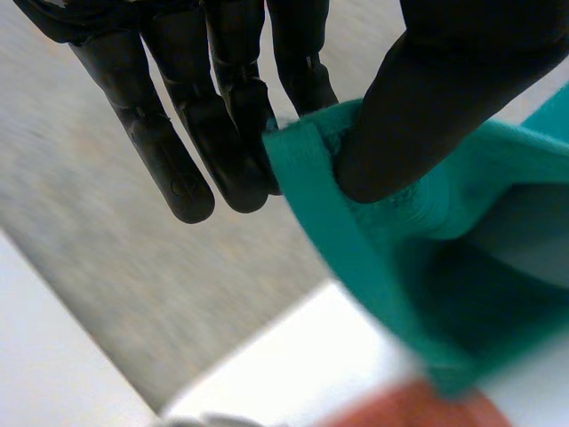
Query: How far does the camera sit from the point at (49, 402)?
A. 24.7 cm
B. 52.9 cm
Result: B
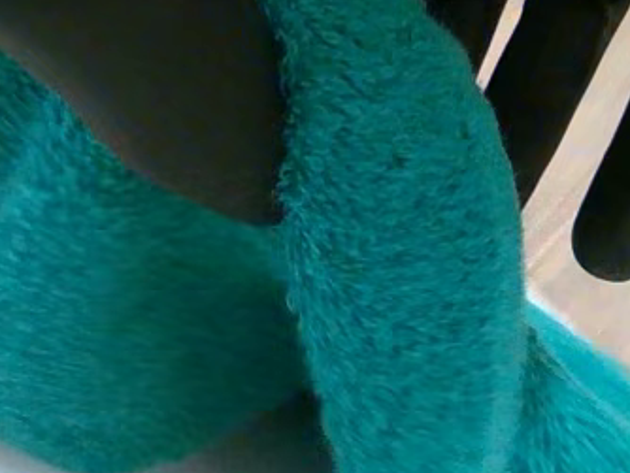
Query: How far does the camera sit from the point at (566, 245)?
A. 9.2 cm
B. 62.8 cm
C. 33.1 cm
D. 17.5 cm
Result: B
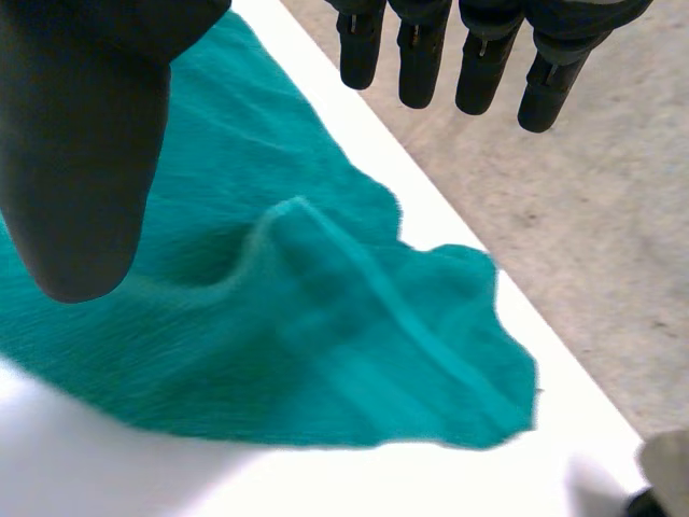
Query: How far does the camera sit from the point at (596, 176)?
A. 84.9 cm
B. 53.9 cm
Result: B
